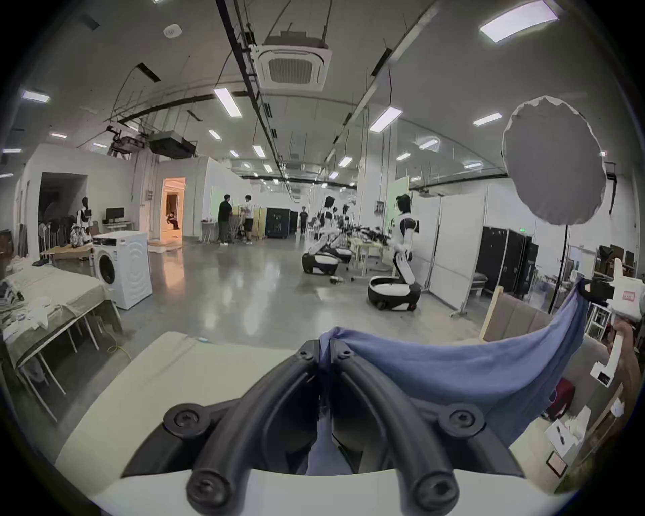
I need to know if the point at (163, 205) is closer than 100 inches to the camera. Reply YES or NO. NO
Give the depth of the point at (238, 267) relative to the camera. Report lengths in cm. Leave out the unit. 363.0
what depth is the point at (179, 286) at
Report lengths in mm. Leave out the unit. 2352
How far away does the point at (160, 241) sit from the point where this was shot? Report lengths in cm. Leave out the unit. 507.9
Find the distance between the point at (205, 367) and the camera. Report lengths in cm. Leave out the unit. 61.8
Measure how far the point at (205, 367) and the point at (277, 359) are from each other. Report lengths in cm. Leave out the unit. 32.5
